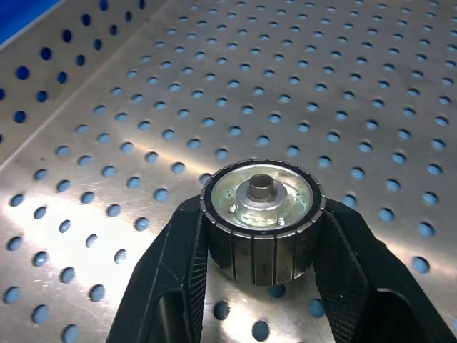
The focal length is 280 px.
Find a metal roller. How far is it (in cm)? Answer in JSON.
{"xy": [262, 205], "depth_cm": 8.1}
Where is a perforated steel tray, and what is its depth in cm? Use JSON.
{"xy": [131, 98], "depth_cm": 17.3}
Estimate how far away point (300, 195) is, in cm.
8.8
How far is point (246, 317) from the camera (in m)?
0.106
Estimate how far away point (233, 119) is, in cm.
15.9
